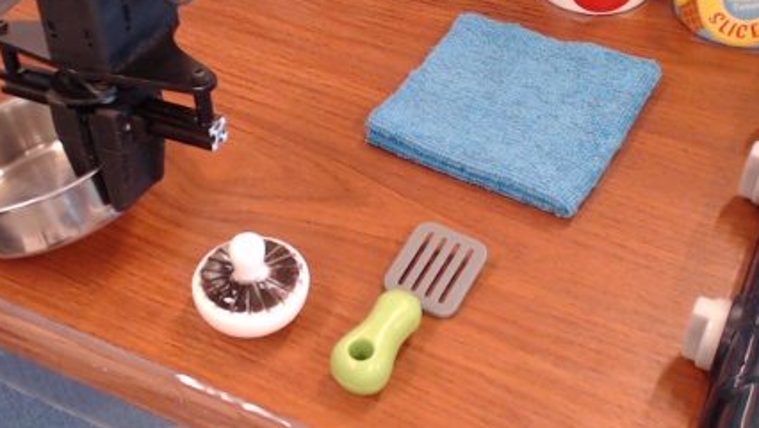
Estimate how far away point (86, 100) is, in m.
0.413
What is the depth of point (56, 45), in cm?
39.4
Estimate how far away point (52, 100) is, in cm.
40.9
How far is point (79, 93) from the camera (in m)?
0.413
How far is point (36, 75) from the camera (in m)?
0.425
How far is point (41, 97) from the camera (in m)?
0.427
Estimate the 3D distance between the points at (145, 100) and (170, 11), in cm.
3.7
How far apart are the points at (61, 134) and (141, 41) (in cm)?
5.0
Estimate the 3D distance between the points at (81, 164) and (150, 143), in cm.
2.8
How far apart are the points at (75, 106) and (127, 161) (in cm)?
2.9
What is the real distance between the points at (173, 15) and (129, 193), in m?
0.071
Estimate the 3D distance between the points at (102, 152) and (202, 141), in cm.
4.4
